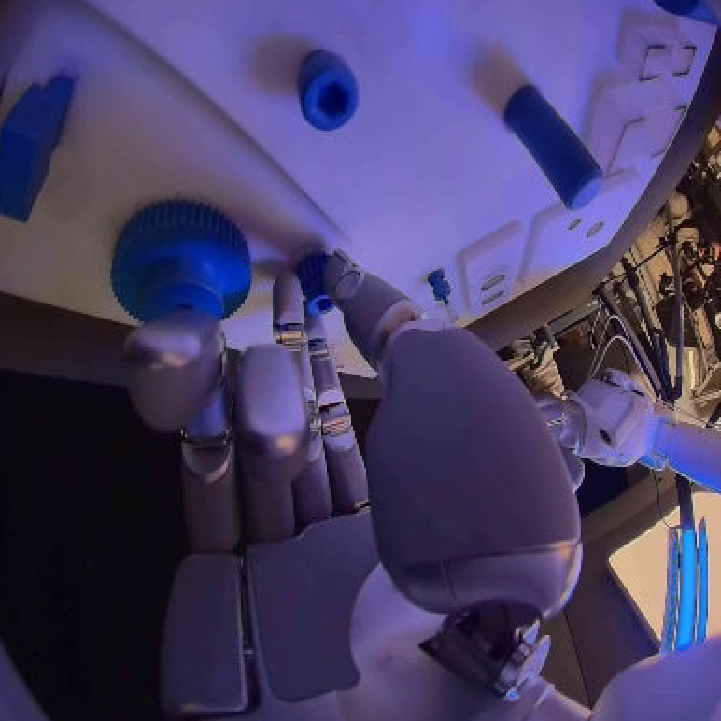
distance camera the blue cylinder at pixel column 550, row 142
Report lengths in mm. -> 54 millimetres
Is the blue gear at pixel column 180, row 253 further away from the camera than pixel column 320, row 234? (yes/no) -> no
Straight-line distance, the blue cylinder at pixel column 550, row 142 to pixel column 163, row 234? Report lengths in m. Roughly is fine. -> 0.13 metres
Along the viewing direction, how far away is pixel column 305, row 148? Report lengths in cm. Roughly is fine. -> 7 centimetres
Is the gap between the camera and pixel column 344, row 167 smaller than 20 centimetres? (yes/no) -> yes
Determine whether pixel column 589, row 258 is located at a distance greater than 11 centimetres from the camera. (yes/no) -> yes
